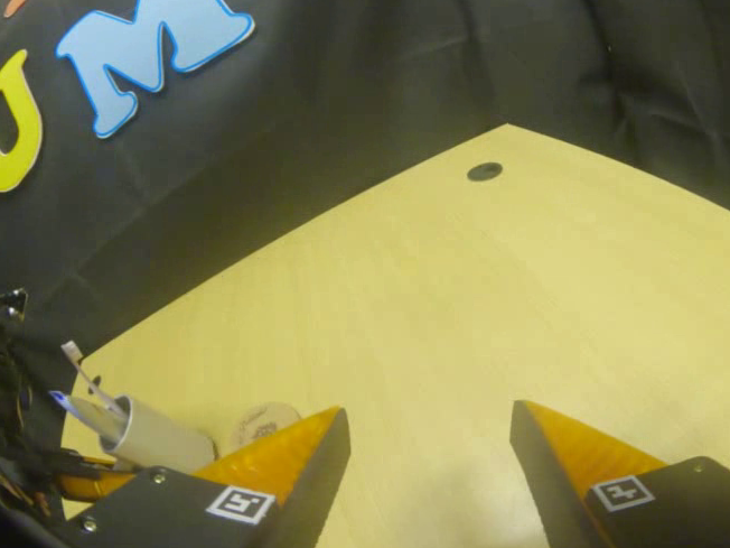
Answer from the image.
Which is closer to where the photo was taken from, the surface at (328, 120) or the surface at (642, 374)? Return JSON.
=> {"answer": "surface at (642, 374)"}
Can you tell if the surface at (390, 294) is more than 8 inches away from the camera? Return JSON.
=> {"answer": true}
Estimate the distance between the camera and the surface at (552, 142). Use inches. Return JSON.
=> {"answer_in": 19.4}
